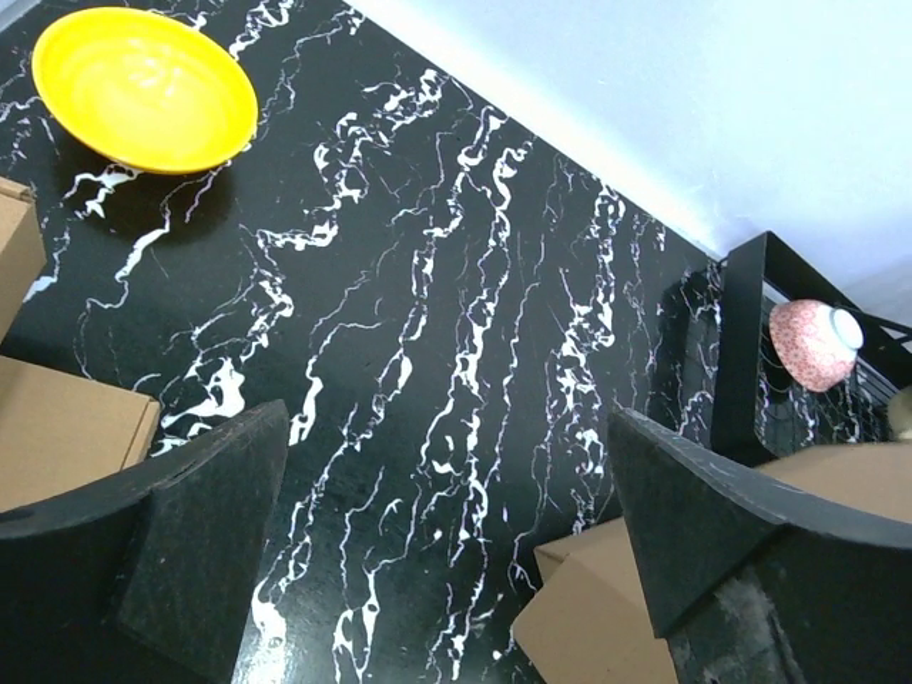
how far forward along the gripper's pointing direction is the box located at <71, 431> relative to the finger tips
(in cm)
5.4 cm
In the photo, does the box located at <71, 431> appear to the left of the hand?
yes
